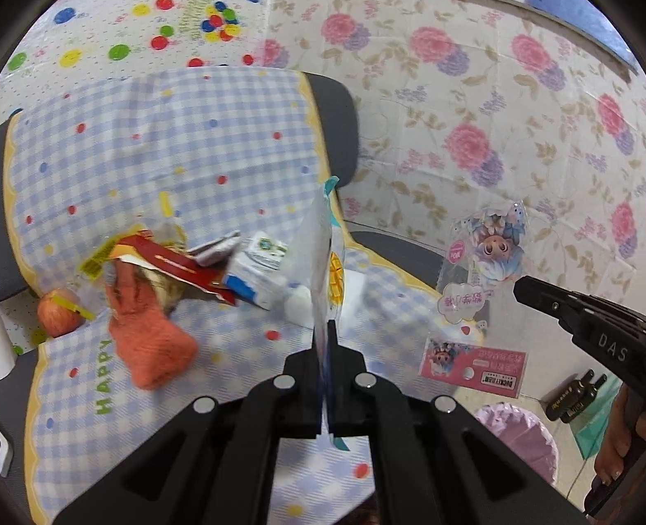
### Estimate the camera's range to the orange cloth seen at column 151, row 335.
Around 19.3 centimeters.

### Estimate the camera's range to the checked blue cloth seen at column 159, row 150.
Around 28.8 centimeters.

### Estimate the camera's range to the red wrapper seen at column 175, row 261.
Around 26.0 centimeters.

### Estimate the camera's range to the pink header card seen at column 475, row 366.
Around 15.3 centimeters.

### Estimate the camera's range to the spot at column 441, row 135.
Around 49.0 centimeters.

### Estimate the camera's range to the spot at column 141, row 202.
Around 28.3 centimeters.

